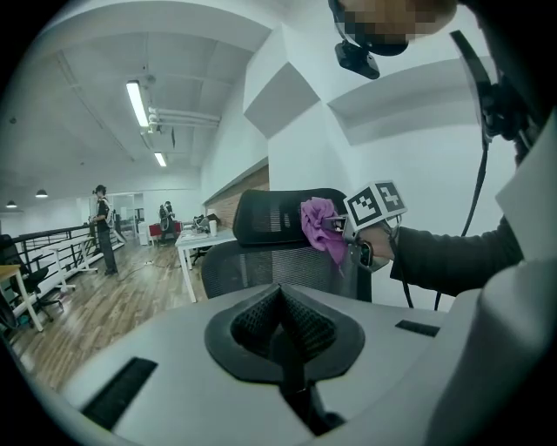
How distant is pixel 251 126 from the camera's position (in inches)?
41.13

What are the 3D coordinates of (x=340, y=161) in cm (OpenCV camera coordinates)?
(24.9, -23.7, 46.8)

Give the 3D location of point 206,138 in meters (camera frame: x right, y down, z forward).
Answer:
(-1.856, -2.148, 2.864)

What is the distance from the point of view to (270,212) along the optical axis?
0.365m

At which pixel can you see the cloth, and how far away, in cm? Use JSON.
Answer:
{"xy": [312, 213], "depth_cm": 36.3}

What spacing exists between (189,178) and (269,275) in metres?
5.443

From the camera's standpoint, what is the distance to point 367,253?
22.5 cm

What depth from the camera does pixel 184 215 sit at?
434.0 cm

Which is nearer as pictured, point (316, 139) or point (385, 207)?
point (385, 207)

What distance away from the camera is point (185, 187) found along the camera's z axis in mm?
4275

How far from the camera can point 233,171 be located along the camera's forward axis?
144.5 centimetres

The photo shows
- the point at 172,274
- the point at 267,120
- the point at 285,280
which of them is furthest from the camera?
the point at 172,274

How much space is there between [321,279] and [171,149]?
442.4 cm

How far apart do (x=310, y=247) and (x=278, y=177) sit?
1.473 feet

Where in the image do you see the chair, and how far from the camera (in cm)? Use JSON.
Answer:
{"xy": [271, 260], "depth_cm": 35.3}

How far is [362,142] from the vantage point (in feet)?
1.571

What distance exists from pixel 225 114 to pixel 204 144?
1883 mm

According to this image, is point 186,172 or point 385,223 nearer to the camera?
point 385,223

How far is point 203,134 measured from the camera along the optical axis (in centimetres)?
266.7
